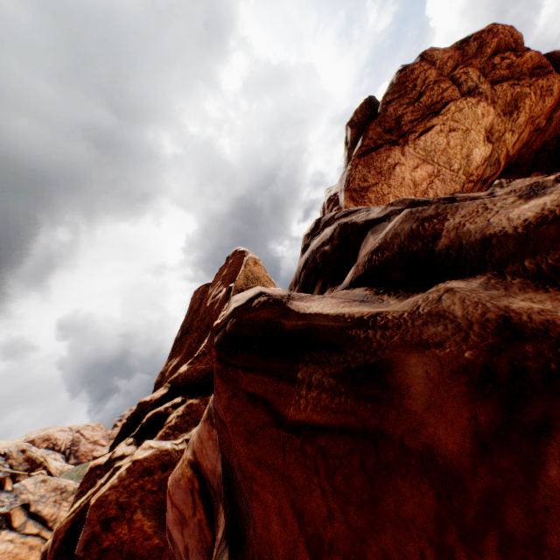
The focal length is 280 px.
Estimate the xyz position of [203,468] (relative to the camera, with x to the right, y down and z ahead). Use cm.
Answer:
(-205, 506, 751)

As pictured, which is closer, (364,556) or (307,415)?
(364,556)

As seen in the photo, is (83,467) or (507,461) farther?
(83,467)

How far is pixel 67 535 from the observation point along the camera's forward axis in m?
11.5

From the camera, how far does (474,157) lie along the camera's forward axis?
76.1 ft

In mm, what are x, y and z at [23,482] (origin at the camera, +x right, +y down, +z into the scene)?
(-26699, 21059, 29109)

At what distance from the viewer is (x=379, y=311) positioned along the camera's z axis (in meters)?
3.89

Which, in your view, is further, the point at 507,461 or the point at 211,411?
the point at 211,411

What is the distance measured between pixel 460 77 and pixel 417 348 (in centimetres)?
3099

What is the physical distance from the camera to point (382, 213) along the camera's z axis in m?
7.39

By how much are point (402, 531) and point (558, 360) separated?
2046 millimetres

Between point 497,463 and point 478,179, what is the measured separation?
29460 millimetres

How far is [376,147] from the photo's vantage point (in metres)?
27.4

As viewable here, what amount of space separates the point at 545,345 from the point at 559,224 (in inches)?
65.6

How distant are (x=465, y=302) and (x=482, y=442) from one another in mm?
1437

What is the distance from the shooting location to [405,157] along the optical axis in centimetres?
2528

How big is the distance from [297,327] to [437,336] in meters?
1.96

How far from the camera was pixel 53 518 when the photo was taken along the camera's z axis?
992 inches

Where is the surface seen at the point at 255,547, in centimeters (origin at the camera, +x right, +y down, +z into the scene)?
(-30, 332, 348)

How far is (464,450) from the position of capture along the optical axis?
2.52 metres

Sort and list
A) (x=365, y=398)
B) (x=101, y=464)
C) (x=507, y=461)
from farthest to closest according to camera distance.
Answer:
(x=101, y=464), (x=365, y=398), (x=507, y=461)

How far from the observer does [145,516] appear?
33.2 feet

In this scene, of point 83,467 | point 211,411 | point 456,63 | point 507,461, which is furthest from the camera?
point 83,467
